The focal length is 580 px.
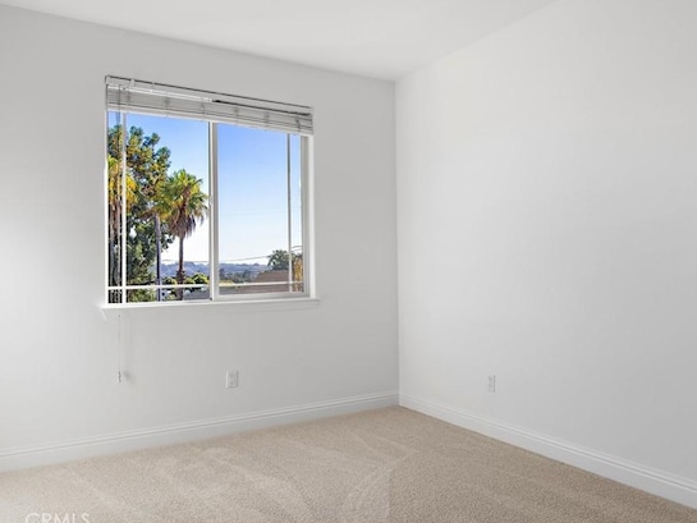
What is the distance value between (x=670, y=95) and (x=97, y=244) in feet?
10.1

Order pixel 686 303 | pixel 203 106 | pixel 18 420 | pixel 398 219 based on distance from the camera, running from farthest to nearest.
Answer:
pixel 398 219 > pixel 203 106 > pixel 18 420 > pixel 686 303

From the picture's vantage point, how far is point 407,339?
434 cm

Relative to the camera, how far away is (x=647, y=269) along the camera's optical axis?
106 inches

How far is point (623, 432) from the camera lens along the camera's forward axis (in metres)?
2.82

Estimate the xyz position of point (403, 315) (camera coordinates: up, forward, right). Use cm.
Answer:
(-41, 438, 42)

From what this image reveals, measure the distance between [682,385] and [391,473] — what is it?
56.3 inches

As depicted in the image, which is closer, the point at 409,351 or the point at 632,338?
the point at 632,338

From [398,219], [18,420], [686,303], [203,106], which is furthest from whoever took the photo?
[398,219]

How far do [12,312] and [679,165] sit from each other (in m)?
3.40

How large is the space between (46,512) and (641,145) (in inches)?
126

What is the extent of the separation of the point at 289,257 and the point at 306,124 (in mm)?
942

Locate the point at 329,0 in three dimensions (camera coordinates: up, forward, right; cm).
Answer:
(138, 305, -10)

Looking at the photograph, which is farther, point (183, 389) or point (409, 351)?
point (409, 351)

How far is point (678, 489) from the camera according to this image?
2.58 m

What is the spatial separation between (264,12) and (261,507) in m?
2.54

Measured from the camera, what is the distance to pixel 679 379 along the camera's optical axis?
2.58 meters

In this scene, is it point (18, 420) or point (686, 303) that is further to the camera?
point (18, 420)

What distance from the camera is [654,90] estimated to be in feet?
8.79

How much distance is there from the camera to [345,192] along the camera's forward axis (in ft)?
13.8

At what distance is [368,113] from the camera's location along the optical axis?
4.31 metres

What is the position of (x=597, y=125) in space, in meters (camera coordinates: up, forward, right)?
(0.69, 2.93, 1.28)

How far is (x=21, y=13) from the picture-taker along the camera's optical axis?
3.13 meters
